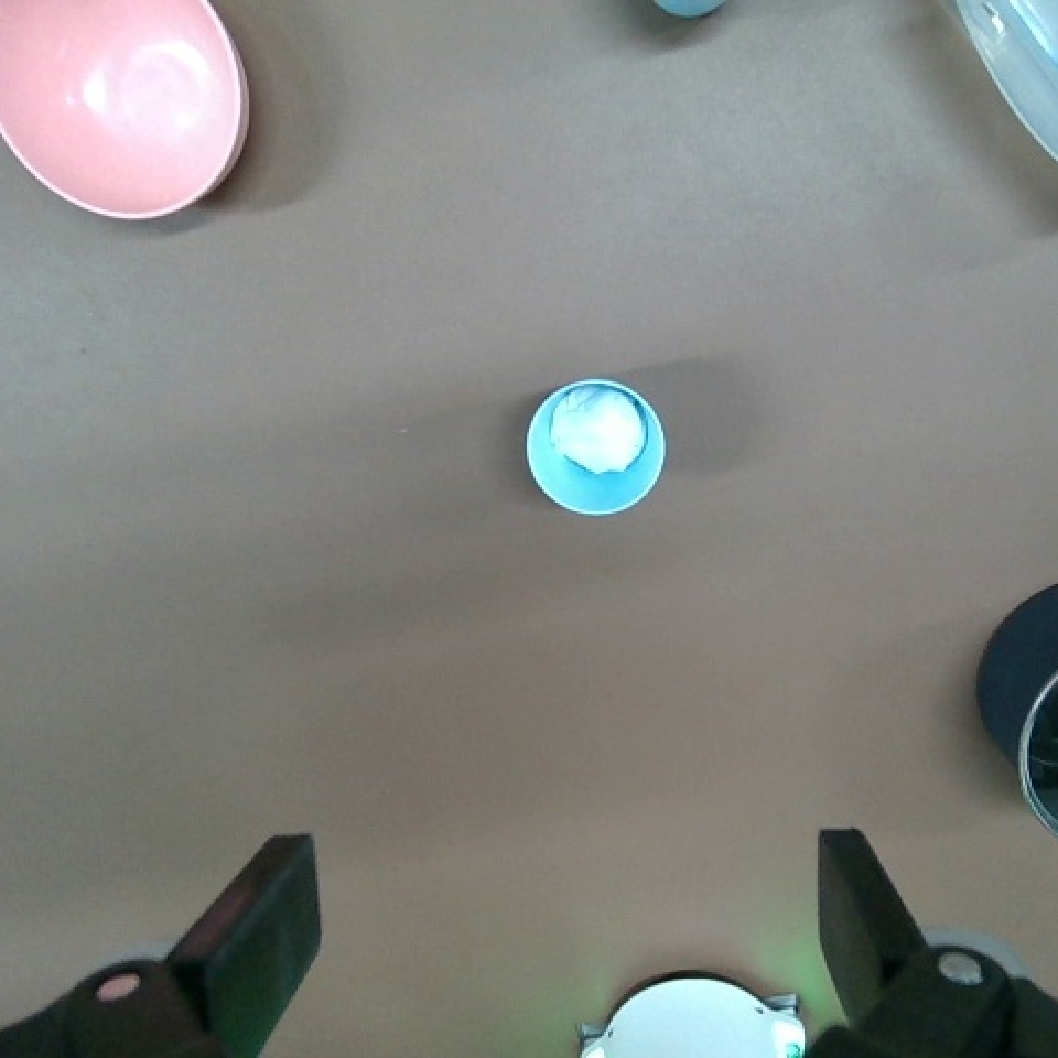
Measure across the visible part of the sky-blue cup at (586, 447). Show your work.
Real span ≈ 8.5 cm
Endpoints: (527, 447), (664, 447)
Span in pixels = 664 - 527 = 137 px
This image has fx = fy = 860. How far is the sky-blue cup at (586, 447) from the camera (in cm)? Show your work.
Distance from the camera = focal length * real span / span in pixels = 860 * 8.5 / 137 = 53.4 cm
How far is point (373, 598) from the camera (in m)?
0.591
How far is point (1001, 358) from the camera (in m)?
0.541
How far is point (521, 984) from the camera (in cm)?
69.6
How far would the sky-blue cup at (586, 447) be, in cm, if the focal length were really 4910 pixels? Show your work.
Distance from the camera = focal length * real span / span in pixels = 4910 * 8.5 / 137 = 304.6 cm
